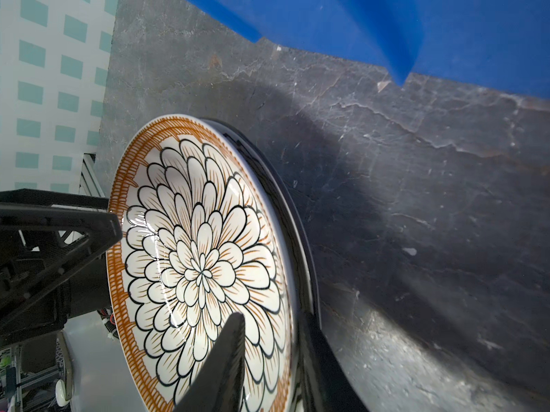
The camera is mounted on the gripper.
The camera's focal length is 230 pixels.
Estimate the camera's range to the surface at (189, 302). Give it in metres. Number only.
0.192

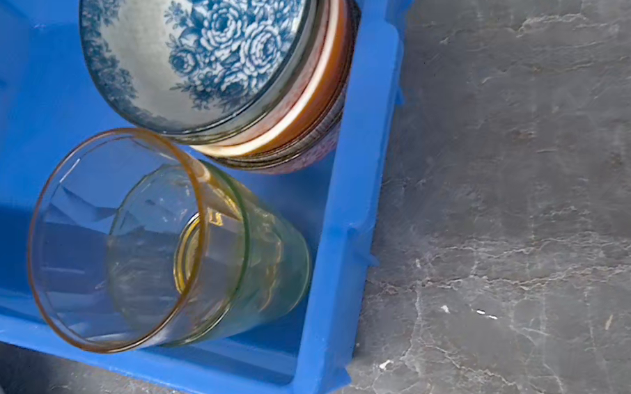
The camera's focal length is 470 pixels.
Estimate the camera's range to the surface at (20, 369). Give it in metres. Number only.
0.362

